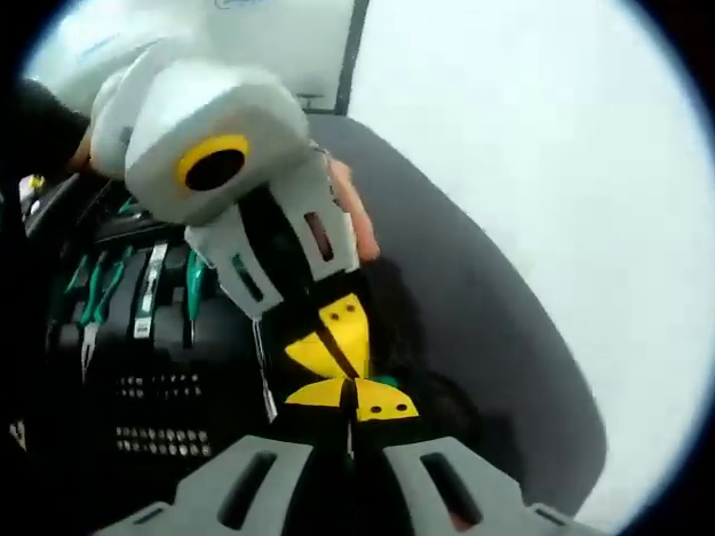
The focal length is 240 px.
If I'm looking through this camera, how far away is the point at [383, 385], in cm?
approximately 9.5 centimeters
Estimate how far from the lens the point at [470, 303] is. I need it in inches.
approximately 8.9 inches
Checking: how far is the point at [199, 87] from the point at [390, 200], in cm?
approximately 31.9 centimeters
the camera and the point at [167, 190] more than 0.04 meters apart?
yep
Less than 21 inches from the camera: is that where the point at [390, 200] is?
yep
